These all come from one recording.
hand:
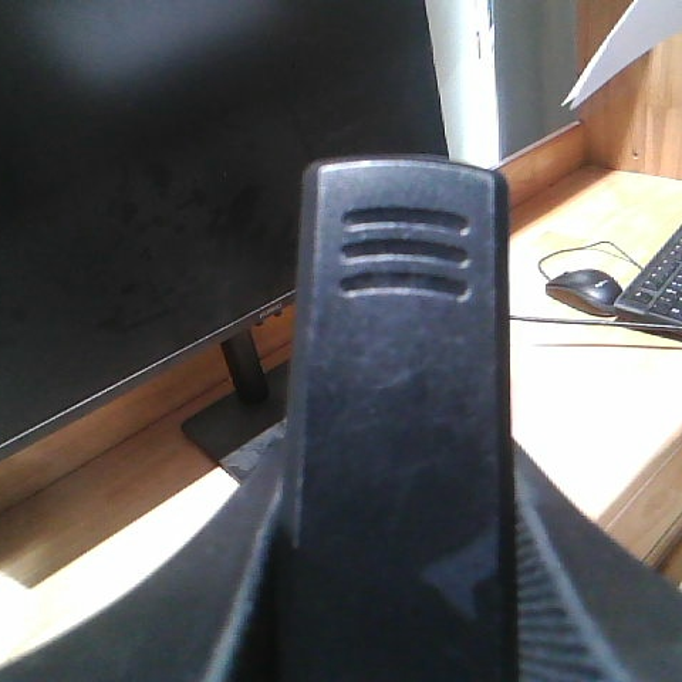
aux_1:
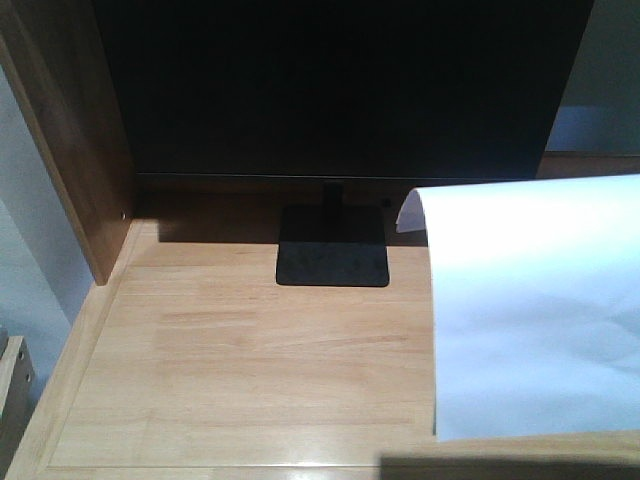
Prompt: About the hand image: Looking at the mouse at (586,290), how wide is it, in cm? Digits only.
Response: 5.5

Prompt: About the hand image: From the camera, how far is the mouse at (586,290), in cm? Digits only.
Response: 85.3

